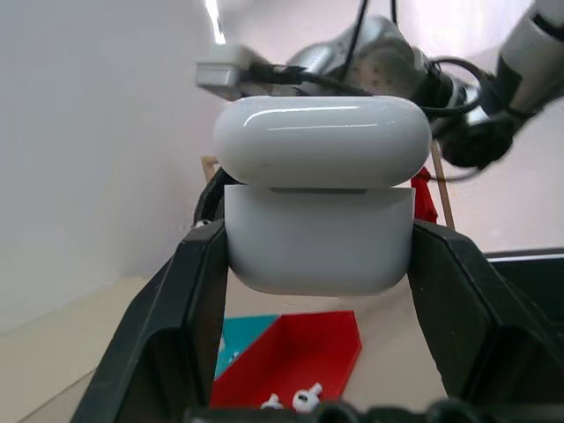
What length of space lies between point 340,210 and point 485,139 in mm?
294

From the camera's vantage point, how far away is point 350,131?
0.07m

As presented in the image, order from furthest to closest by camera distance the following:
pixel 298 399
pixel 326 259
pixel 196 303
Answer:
pixel 298 399
pixel 326 259
pixel 196 303

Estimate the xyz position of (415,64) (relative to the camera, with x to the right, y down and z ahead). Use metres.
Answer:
(0.108, -0.119, 0.276)

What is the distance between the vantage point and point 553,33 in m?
0.26

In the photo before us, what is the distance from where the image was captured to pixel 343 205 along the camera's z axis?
0.09 metres

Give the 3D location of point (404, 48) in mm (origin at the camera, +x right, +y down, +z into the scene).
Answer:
(94, -125, 263)

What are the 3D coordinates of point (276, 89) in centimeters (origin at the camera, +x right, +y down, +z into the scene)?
(-0.4, -7.8, 22.1)

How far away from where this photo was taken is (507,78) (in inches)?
11.62

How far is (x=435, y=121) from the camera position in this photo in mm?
314

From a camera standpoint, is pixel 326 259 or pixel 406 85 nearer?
pixel 326 259

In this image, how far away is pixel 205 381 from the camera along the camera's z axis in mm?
69

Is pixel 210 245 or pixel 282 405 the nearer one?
pixel 210 245

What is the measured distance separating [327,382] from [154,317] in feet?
0.76

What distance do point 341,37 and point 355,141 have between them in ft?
0.77

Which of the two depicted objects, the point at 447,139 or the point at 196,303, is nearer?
the point at 196,303

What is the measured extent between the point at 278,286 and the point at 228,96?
0.506 feet

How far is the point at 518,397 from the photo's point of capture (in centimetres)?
6.1

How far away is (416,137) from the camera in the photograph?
0.07m

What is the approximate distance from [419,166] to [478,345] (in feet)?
0.13

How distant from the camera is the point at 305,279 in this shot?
90 mm

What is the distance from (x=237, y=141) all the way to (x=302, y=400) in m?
0.21

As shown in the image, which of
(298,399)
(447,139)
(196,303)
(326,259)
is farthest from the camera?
(447,139)
